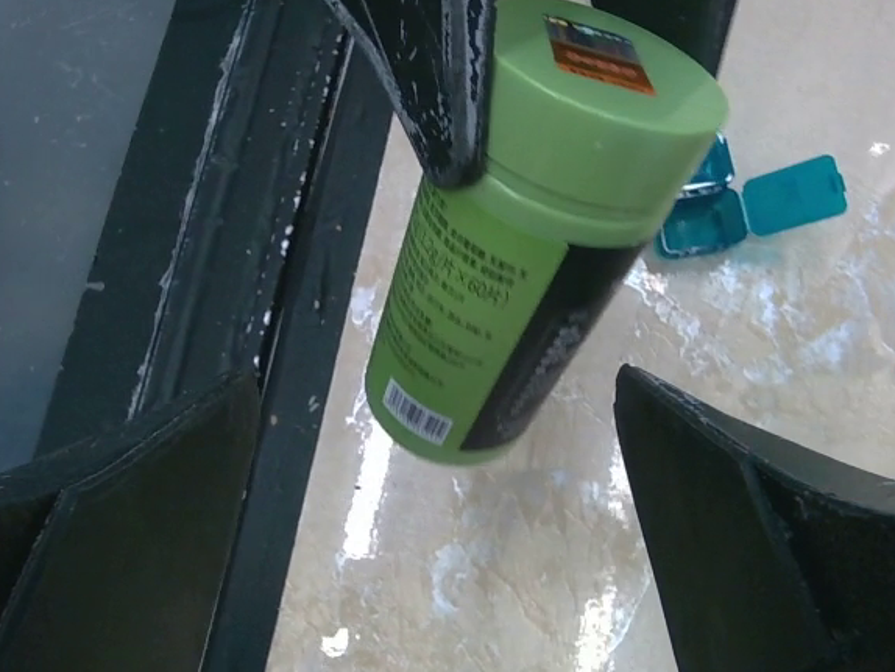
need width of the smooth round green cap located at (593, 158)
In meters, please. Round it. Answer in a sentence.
The smooth round green cap located at (593, 158) is approximately 0.04 meters in width.
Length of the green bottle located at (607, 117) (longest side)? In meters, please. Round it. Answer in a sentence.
The true length of the green bottle located at (607, 117), not its pixel size, is 0.11 meters.
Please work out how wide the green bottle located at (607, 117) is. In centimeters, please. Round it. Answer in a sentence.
The true width of the green bottle located at (607, 117) is 4 centimeters.
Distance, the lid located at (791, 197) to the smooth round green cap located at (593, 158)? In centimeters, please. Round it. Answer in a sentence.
A straight line from the lid located at (791, 197) to the smooth round green cap located at (593, 158) would be 22 centimeters long.
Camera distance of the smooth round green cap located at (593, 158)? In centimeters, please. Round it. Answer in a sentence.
The smooth round green cap located at (593, 158) is at a depth of 10 centimeters.
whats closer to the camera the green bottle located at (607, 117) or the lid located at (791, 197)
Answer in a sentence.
Measured from the camera, the closer of the green bottle located at (607, 117) and the lid located at (791, 197) is the green bottle.
